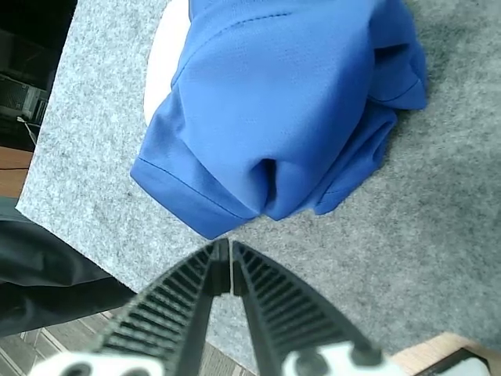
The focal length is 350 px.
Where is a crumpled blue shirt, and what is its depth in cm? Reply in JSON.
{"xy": [290, 110], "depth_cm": 14.7}
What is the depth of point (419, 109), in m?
0.220
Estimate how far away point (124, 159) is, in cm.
33.4
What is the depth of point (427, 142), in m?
0.217
